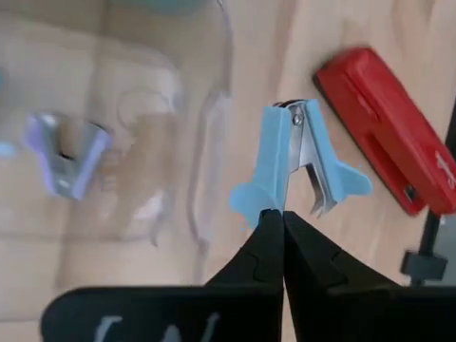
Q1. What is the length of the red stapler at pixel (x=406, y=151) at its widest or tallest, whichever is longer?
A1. Around 15.8 centimetres.

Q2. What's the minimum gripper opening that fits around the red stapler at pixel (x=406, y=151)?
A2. Around 5.7 centimetres.

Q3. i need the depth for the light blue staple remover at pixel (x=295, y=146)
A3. Around 12.2 centimetres.

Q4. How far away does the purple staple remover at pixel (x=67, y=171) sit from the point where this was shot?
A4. Around 20.5 centimetres.

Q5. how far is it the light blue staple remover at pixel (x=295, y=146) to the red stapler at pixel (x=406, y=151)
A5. Around 15.5 centimetres.

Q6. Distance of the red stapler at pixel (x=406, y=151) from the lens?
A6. Around 23.9 centimetres.

